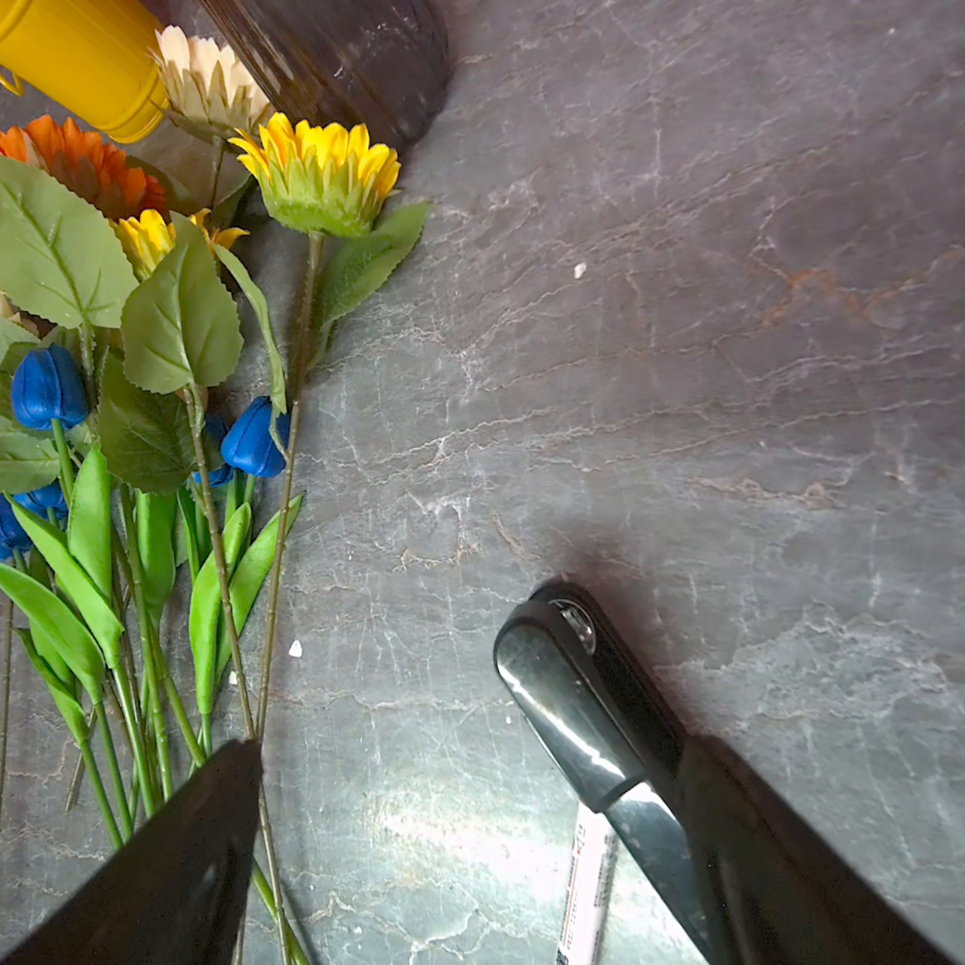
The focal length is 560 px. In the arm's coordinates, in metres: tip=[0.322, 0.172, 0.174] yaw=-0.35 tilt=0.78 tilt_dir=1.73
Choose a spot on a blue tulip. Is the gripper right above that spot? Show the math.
Blue tulip: at (45, 390)
Going straight down, the gripper lands at: (620, 664)
Offset right in the image ≈ -0.275 m
Offset up in the image ≈ 0.118 m
Image right, in the arm's axes = (cos(yaw), sin(yaw)) = (cos(-0.35), sin(-0.35)) = (0.939, -0.343)
Image up, in the arm's axes = (-sin(yaw), cos(yaw)) = (0.343, 0.939)
Move = offset right · image right + offset up · image up = -0.275 · (0.939, -0.343) + 0.118 · (0.343, 0.939) = (-0.218, 0.205) m
Goal = tip + move = (0.322, 0.172) + (-0.218, 0.205) = (0.104, 0.377) m
Length of the move = √((-0.218)² + 0.205²) = 0.299 m
Lined up (within 0.02 m)? 0.299 ≥ 0.02, so no
